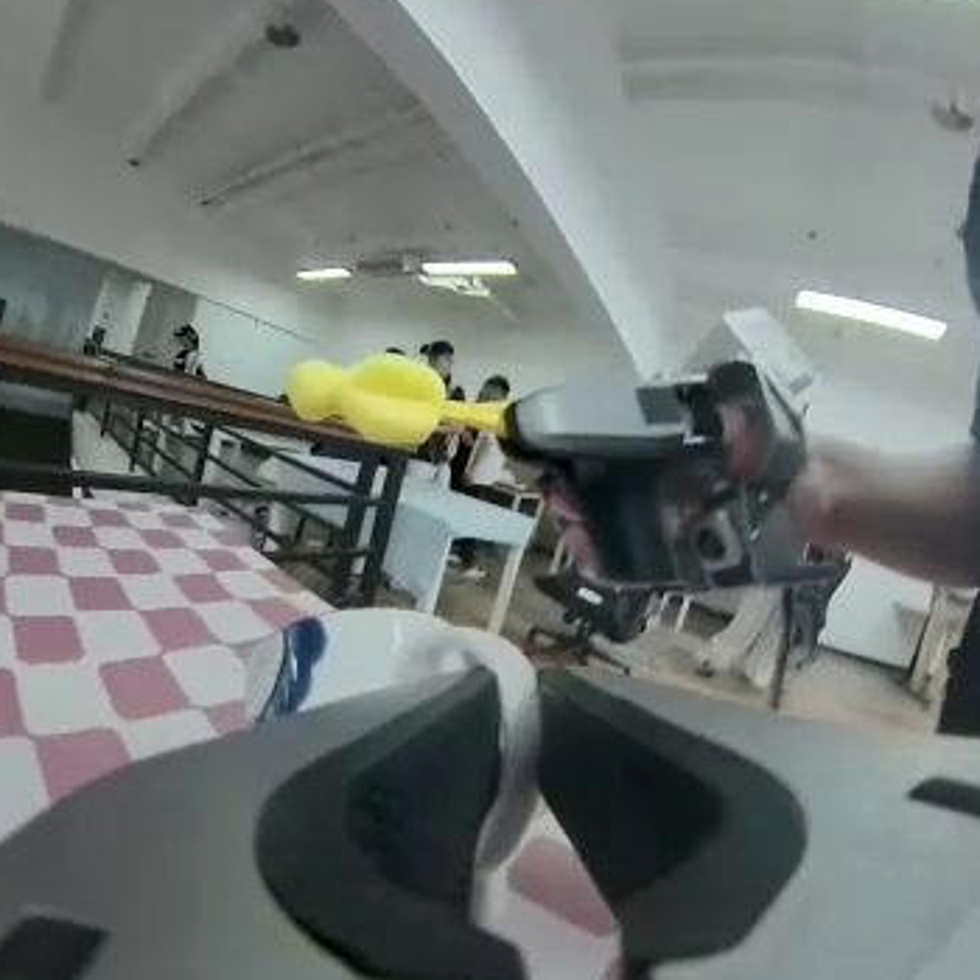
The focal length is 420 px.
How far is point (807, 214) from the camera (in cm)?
257.5
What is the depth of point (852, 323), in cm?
355.2
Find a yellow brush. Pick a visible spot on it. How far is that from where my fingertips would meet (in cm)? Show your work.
Where the fingertips would meet: pixel (546, 663), depth ≈ 11.0 cm
Yellow brush: pixel (393, 399), depth ≈ 15.3 cm
Ahead = object depth - fingertip depth = 15.3 - 11.0 = 4.3 cm
Right of the fingertips ≈ -5.4 cm
Down from the fingertips ≈ -8.0 cm
Total distance = √(ahead² + right² + down²) = √(4.3² + (-5.4)² + (-8.0)²) = 10.6 cm
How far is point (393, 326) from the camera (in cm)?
619.7
